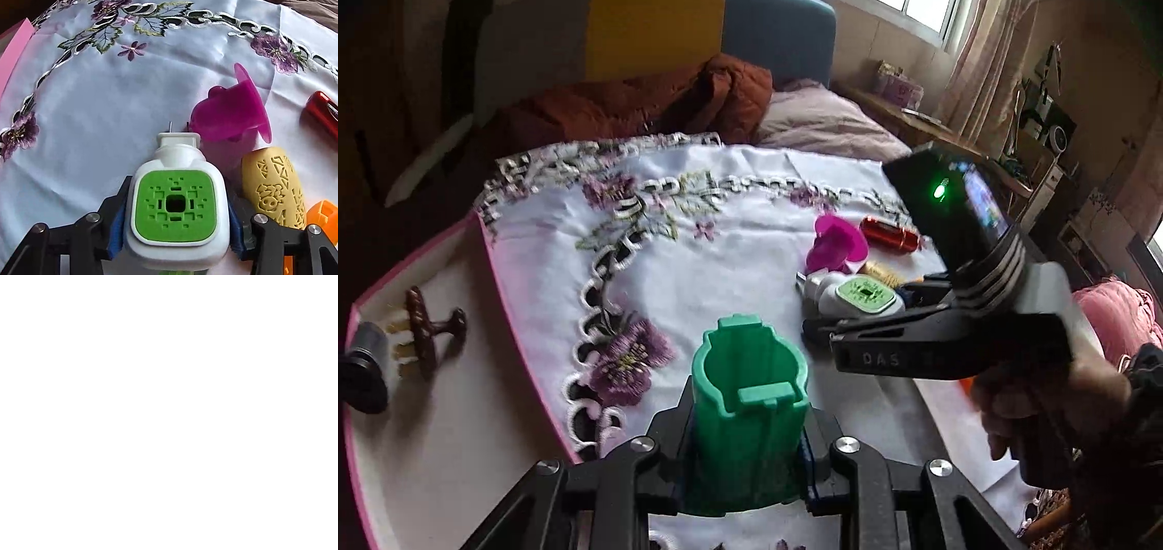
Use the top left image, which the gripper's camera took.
Between the surface at 92,157 and the yellow patterned cylinder at 272,187, which is at greater depth?
The surface at 92,157, it's more distant.
Between the surface at 101,62 and the surface at 73,126, which is at greater depth?
The surface at 101,62, it's more distant.
Between the surface at 200,242 and the surface at 271,211, which is at greater depth?
The surface at 271,211, it's more distant.
Between the surface at 65,29 and the surface at 221,48, which is at greater depth?
The surface at 65,29, it's more distant.
